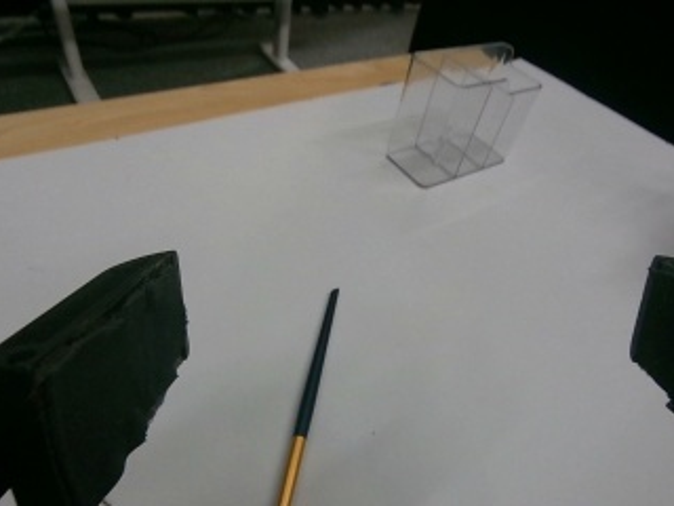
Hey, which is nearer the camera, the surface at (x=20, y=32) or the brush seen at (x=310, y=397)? The brush seen at (x=310, y=397) is nearer the lens.
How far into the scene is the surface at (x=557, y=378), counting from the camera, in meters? It's 0.294 meters away.
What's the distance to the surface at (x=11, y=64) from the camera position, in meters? Maybe 1.639 meters.
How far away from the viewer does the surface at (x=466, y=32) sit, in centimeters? Close to 122.9 centimeters.
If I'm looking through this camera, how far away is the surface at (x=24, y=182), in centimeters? Around 34.6 centimeters.
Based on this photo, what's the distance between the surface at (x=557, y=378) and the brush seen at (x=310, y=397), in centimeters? Roughly 16.5 centimeters.
